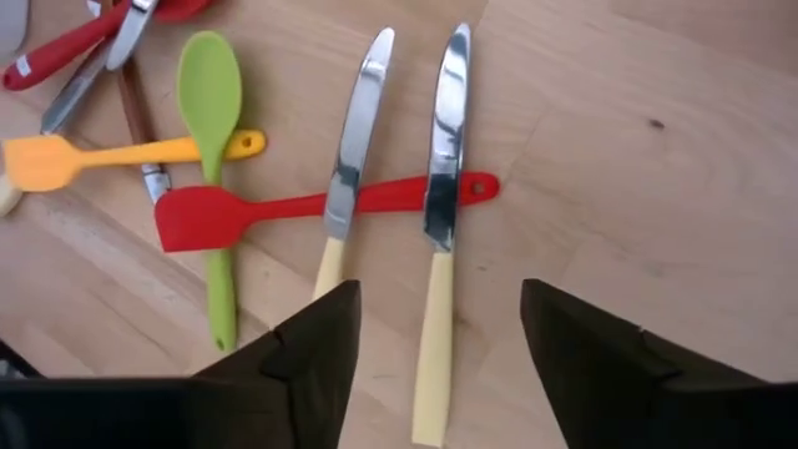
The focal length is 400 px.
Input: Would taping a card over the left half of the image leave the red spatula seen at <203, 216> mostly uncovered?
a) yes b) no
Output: b)
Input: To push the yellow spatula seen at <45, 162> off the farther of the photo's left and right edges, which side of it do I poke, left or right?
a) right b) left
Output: b)
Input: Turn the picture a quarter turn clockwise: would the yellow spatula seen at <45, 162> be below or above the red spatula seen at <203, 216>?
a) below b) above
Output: b)
